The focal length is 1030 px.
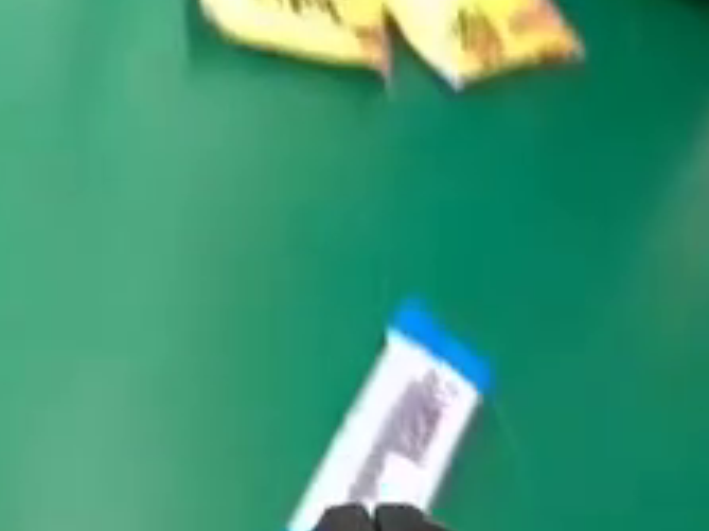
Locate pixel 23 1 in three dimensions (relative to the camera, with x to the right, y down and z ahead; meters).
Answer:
(-0.105, -0.083, 0.329)

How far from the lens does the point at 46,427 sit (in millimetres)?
247

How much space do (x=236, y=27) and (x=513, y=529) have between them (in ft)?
0.602

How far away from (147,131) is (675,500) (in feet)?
0.627

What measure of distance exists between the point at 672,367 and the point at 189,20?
0.634ft

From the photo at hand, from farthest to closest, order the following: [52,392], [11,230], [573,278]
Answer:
[573,278] > [11,230] > [52,392]

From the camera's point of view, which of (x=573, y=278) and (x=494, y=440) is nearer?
(x=494, y=440)

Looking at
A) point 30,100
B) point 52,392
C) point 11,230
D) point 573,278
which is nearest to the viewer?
point 52,392

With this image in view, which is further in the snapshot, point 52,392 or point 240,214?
point 240,214

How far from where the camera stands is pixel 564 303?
0.332 m

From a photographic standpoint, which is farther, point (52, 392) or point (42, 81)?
point (42, 81)

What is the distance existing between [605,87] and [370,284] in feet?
0.493

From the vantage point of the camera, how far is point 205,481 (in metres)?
0.253

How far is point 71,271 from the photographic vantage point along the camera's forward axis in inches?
10.87

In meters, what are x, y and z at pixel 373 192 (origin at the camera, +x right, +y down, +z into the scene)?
(0.005, -0.022, 0.332)

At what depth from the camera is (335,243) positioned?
314mm

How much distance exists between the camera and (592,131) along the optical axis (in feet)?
1.273

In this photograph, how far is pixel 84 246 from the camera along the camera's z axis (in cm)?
28.3

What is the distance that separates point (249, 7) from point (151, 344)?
0.136m

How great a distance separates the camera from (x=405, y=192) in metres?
0.337

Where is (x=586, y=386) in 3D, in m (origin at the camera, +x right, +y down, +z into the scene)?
(0.070, 0.037, 0.315)

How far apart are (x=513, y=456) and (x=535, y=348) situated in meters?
0.040

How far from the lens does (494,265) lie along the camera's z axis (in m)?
0.332
